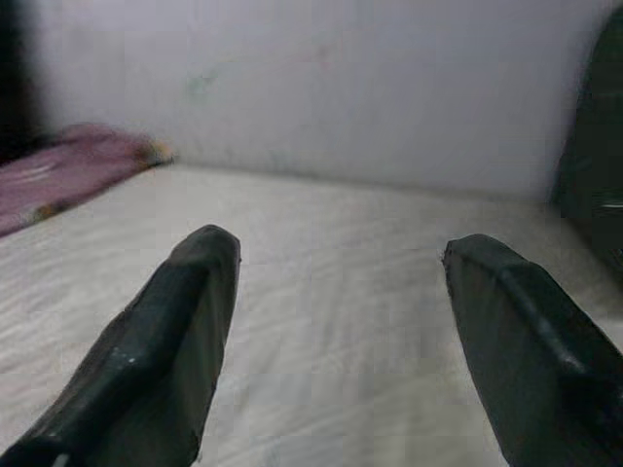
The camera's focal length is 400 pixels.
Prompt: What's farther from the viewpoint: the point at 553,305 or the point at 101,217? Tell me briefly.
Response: The point at 101,217 sits farther back.

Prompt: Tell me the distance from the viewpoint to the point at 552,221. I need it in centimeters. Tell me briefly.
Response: The point at 552,221 sits about 93.1 centimeters away.

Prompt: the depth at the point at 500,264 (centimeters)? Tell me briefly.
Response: About 7.7 centimeters.

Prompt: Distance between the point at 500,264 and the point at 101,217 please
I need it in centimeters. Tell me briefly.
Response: approx 108.7 centimeters

